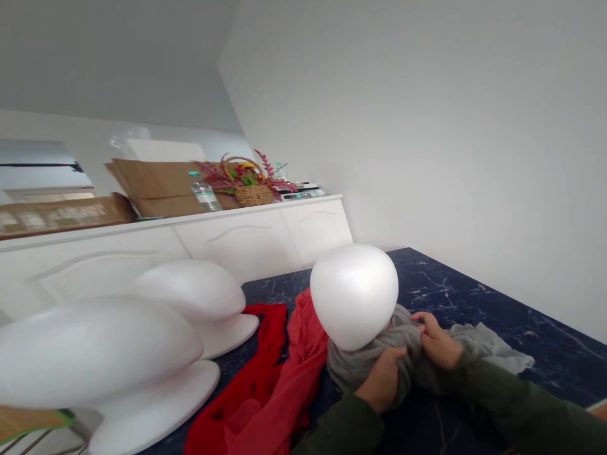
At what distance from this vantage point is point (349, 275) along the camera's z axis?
31.9 cm

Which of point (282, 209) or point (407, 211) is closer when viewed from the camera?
point (282, 209)

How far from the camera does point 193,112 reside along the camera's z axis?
2203mm

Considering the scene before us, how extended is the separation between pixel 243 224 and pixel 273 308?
1.788 feet

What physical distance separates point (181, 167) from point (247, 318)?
813mm

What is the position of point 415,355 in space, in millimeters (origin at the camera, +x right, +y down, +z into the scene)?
(165, 261, 259)

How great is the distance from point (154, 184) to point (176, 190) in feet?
0.216

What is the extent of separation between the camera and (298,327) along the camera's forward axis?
1.637ft

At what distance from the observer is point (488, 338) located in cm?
26.1

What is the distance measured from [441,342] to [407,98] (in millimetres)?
2347

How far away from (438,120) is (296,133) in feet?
4.397

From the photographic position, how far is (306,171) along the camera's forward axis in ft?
5.773

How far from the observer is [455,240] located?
4.658 feet

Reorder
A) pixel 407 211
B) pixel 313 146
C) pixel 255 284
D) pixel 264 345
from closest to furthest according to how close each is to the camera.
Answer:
1. pixel 264 345
2. pixel 255 284
3. pixel 407 211
4. pixel 313 146

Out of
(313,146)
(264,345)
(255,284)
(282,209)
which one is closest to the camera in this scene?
(264,345)

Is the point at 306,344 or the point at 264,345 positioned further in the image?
the point at 264,345

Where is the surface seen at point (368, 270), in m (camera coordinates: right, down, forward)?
(0.106, 0.096, 0.317)

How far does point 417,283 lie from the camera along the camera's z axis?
21.99 inches

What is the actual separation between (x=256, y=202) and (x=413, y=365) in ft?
3.091

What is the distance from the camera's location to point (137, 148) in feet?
3.352

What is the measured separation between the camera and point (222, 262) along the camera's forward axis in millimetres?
1030

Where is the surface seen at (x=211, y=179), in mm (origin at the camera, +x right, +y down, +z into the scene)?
(-363, -270, 1032)

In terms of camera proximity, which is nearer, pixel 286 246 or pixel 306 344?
pixel 306 344
